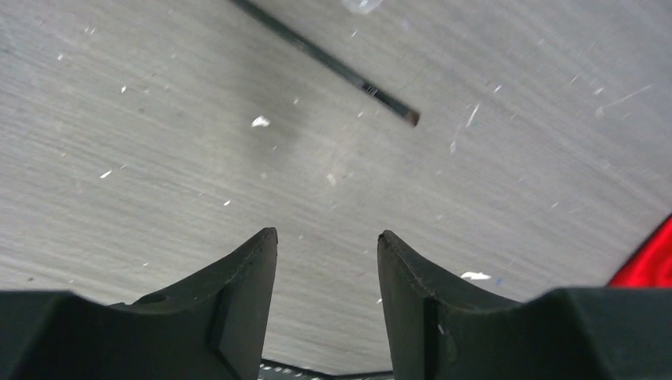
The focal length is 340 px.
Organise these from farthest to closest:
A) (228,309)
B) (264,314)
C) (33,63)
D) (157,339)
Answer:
(33,63) → (264,314) → (228,309) → (157,339)

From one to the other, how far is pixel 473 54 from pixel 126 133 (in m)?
0.235

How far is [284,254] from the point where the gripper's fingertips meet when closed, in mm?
128

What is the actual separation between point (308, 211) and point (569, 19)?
22.8 cm

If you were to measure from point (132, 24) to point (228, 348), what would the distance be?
196 mm

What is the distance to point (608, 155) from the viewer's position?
0.287 metres

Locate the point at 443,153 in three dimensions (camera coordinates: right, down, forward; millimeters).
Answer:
(85, -31, 259)

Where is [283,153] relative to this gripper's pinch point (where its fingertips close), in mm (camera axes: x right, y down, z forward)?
(-31, -46, 89)

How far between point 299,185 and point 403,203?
0.084 metres

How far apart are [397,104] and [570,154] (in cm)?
16.0

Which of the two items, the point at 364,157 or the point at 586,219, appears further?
the point at 586,219

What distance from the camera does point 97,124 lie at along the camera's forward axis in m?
0.210

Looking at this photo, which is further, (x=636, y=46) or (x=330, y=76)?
(x=636, y=46)

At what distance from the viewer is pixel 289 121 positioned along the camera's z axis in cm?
23.0

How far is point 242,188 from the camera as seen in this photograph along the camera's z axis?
0.242 metres

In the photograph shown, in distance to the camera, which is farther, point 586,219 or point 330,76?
point 586,219

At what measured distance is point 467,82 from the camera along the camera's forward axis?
241 millimetres

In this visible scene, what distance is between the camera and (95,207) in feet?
0.752

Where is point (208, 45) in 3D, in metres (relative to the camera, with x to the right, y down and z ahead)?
(-0.074, -0.089, 0.204)

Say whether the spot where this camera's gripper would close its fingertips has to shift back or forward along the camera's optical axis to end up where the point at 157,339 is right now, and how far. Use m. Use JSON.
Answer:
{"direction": "back", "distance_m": 0.100}

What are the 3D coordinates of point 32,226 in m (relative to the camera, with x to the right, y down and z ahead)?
(-0.200, 0.022, 0.227)

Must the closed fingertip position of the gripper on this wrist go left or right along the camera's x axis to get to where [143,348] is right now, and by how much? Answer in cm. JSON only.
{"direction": "left", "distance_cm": 2.4}

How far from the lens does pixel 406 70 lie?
230 millimetres

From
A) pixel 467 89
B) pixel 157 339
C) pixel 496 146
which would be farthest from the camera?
pixel 496 146

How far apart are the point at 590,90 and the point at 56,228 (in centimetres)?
40.0

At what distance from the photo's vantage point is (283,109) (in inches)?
8.90

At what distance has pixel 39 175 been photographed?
0.215 meters
